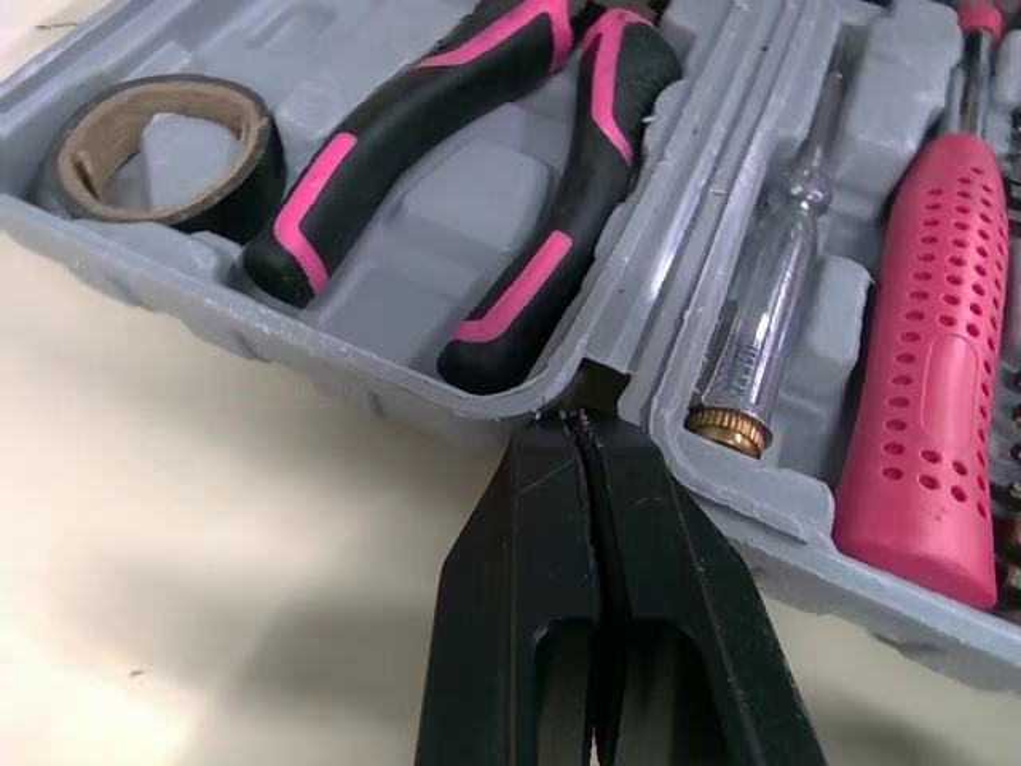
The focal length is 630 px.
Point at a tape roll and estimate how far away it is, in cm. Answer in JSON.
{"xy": [93, 144], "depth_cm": 12.2}
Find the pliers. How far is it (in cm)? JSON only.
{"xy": [508, 43], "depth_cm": 13.6}
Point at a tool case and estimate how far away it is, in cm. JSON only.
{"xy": [728, 123], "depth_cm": 13.1}
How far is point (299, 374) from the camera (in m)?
0.108
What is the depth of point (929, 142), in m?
0.139
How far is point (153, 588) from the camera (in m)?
0.095
